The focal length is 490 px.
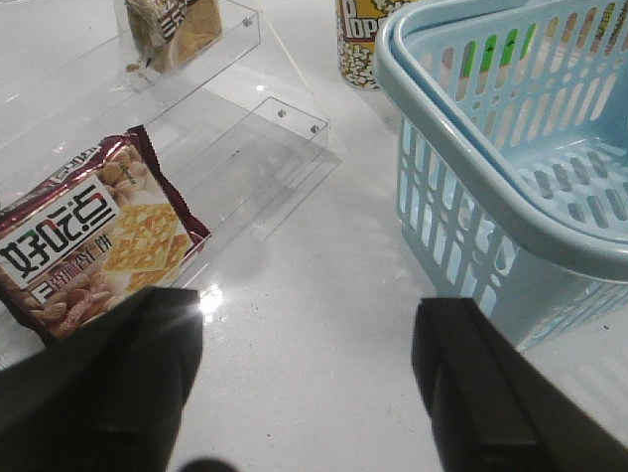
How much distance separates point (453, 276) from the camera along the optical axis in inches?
14.72

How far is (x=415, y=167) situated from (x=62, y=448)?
1.047 ft

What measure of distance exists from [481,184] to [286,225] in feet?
0.795

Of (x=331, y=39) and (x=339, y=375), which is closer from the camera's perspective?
(x=339, y=375)

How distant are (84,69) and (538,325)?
58.9 centimetres

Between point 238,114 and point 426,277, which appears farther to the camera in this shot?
point 238,114

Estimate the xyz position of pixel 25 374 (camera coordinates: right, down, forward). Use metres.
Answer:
(-0.044, 0.021, 0.076)

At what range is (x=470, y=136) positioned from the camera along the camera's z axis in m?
0.253

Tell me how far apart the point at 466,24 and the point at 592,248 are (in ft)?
0.672

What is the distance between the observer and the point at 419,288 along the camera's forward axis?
413mm

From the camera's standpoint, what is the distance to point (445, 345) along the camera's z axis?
0.305 ft

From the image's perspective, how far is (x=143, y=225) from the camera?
1.206ft

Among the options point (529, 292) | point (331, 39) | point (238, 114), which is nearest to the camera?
point (529, 292)

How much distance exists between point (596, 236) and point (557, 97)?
0.291 meters

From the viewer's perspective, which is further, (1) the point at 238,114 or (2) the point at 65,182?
(1) the point at 238,114

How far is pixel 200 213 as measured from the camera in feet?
1.531

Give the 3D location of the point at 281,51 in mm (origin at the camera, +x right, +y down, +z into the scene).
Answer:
(-43, -241, 626)

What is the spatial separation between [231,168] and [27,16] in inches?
17.87

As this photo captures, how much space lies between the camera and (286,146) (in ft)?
1.705

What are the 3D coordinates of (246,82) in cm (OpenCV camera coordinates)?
(-8.3, -18.7, 58.8)

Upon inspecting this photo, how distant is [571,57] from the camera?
0.411 m

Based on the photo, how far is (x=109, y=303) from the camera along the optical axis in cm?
36.5

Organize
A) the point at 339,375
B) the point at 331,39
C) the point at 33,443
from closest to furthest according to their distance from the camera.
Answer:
the point at 33,443, the point at 339,375, the point at 331,39
